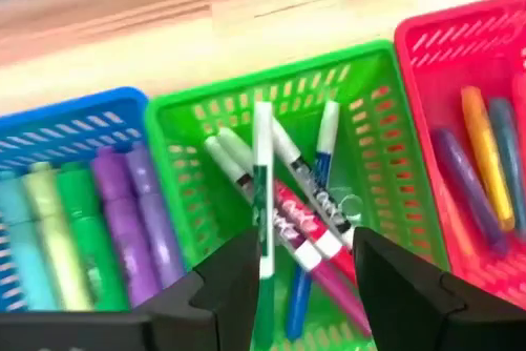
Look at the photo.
### So in this frame, is the red basket at (447, 57) off to the right or the left of the gripper? Return JSON.
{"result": "right"}

### Assume the gripper stays where it is. Does the blue basket at (6, 130) need to move right to align with it? Return JSON.
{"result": true}

### Would a person carrying the green basket at (279, 130) over to the blue basket at (6, 130) have to move it toward the right or the left side of the photo? Return JSON.
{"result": "left"}

### When the white-barrelled pens at (290, 193) is moved to the red basket at (447, 57), does it go right or left in the photo? Return JSON.
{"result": "right"}

### In the image, should the white-barrelled pens at (290, 193) move up or down to reach the red basket at (447, 57)? Return JSON.
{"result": "up"}

### What's the vertical direction in the image for the gripper to retreat from the blue basket at (6, 130)? Return JSON.
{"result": "down"}

